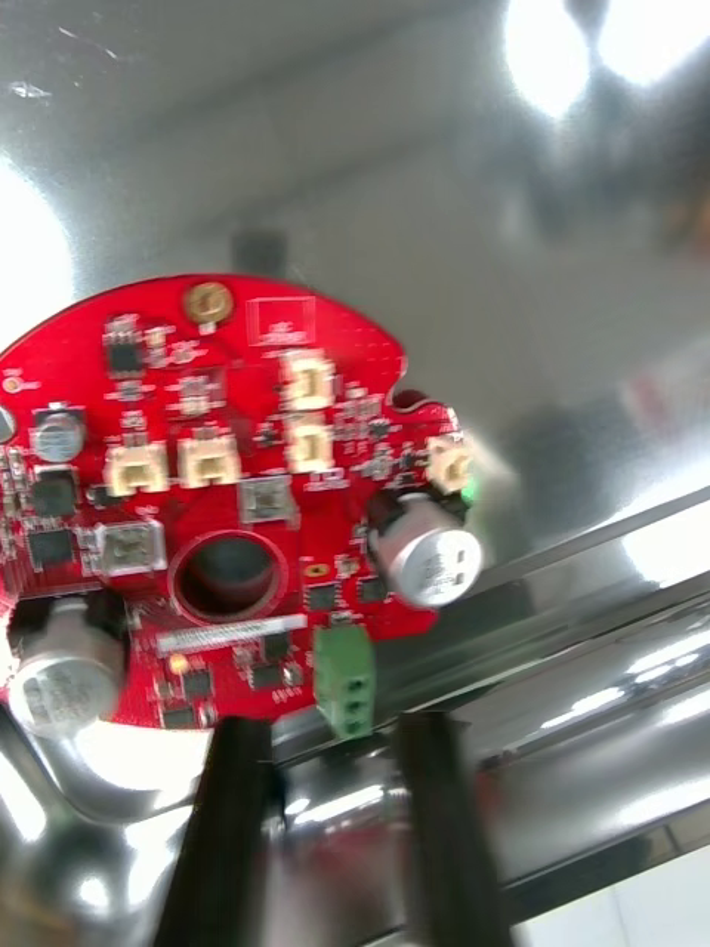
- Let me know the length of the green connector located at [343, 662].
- 21 mm.
